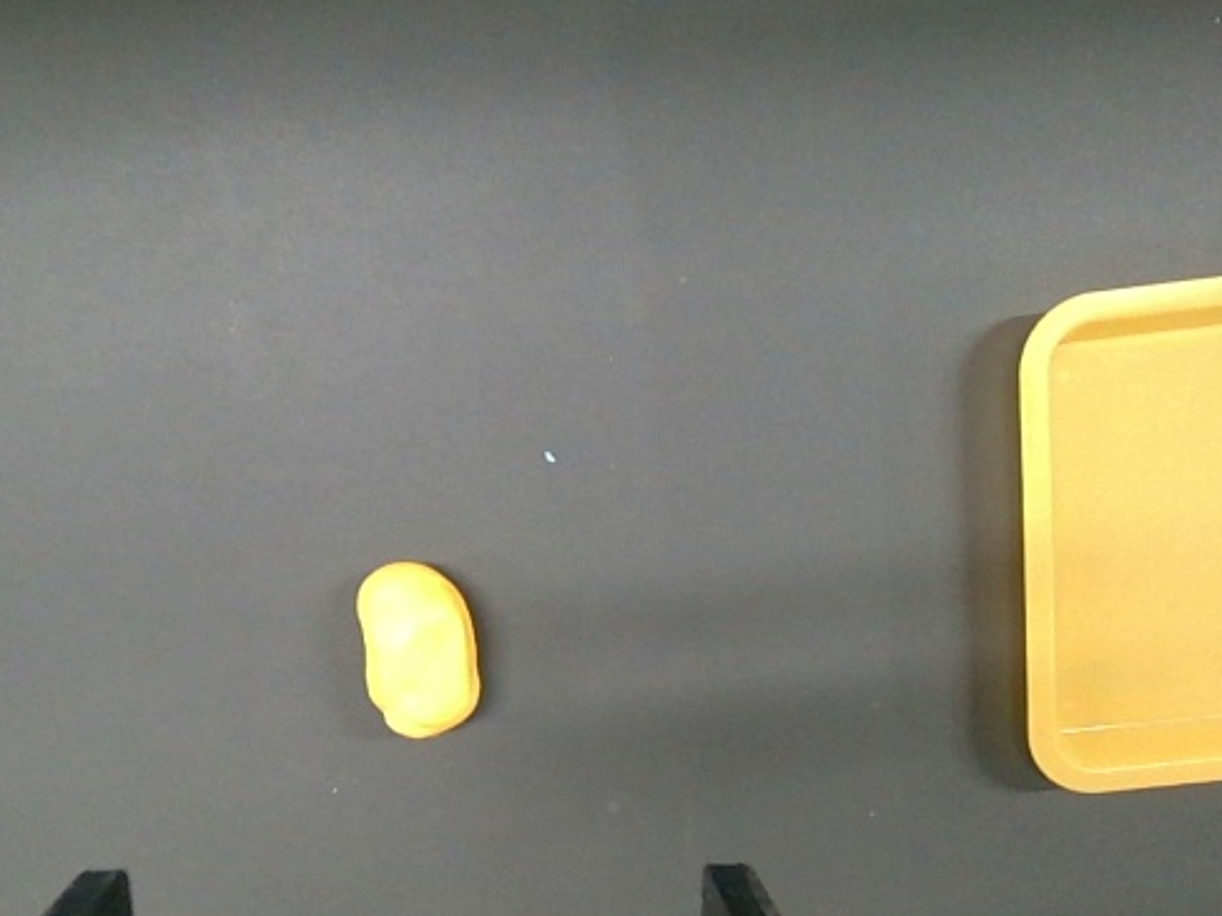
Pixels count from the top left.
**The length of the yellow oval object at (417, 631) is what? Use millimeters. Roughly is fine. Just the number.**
91

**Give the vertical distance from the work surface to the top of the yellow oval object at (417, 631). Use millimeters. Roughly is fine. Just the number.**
40

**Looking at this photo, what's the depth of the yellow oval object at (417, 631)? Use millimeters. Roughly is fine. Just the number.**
493

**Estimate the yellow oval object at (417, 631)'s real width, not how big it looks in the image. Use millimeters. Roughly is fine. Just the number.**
54

